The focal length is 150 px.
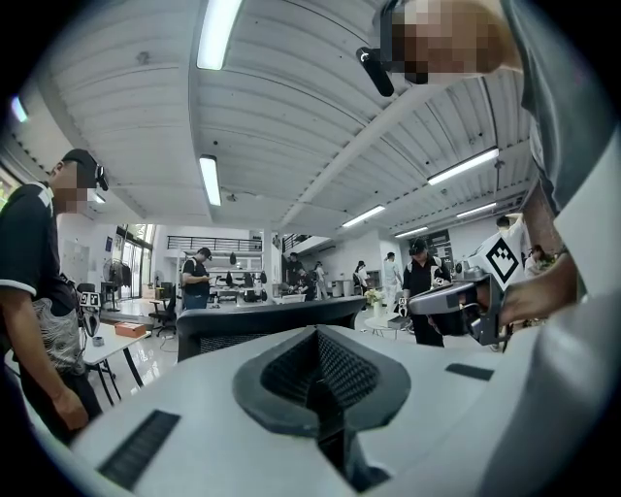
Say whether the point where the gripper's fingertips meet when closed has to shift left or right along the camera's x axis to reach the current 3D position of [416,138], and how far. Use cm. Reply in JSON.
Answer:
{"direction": "right", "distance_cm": 143.7}

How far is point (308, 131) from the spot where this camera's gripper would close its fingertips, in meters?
2.06

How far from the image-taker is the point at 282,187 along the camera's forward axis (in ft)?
8.77

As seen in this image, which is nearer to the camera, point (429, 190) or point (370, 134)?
point (370, 134)

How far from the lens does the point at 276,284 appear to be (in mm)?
5613

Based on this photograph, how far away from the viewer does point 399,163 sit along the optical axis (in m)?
2.02

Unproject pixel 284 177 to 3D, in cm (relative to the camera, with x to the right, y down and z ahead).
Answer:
(-47.4, -125.3, 236.5)

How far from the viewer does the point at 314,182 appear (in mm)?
2478

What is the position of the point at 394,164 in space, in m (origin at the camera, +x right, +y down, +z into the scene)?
(1.368, -1.413, 2.052)

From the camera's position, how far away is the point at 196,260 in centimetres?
208.0

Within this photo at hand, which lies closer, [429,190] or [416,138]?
[416,138]

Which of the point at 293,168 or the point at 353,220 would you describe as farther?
the point at 353,220

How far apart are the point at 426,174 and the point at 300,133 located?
7.857 ft

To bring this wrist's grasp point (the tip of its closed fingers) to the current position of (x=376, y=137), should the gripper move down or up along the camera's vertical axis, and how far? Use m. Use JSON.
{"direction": "up", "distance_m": 1.382}

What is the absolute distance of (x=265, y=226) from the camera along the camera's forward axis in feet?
13.23

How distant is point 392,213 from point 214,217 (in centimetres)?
494.3

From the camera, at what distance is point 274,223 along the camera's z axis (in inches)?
167.35

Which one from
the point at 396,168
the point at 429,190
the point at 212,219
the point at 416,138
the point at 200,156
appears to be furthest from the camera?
the point at 212,219

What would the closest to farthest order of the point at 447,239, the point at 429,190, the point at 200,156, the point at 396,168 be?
the point at 200,156 → the point at 396,168 → the point at 429,190 → the point at 447,239

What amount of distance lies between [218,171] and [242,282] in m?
2.39

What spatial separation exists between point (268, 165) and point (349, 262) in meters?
3.88

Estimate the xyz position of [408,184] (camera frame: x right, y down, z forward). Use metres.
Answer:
(1.993, -1.328, 2.556)

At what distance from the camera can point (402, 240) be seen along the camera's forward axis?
4896 millimetres

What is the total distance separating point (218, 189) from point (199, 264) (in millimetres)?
1263

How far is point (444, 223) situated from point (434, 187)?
2.55 m

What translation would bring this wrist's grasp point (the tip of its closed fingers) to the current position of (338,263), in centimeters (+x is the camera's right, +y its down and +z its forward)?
(91.5, 45.6, 502.1)

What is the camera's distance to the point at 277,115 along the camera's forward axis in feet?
4.15
